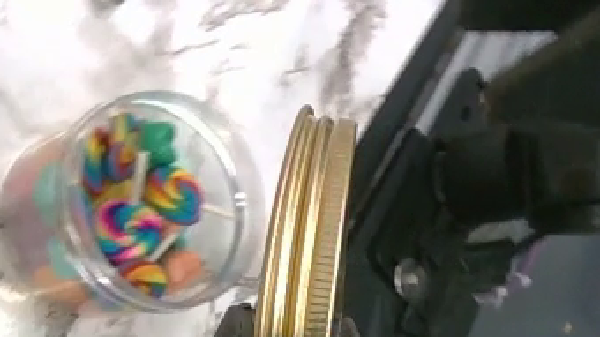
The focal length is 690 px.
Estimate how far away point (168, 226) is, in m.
0.271
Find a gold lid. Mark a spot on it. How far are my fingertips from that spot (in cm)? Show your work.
Where the fingertips would meet: pixel (303, 332), depth: about 14.9 cm
Gold lid: pixel (293, 290), depth: about 11.8 cm
Ahead = object depth - fingertip depth = 11.8 - 14.9 = -3.1 cm
Right of the fingertips: about 0.0 cm
Down from the fingertips: about -1.1 cm
Straight-line distance = sqrt(ahead^2 + right^2 + down^2) = sqrt((-3.1)^2 + 0.0^2 + (-1.1)^2) = 3.3 cm
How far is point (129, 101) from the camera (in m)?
0.246
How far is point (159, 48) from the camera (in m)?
0.331
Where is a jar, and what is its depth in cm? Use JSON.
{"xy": [136, 210], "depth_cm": 26.0}
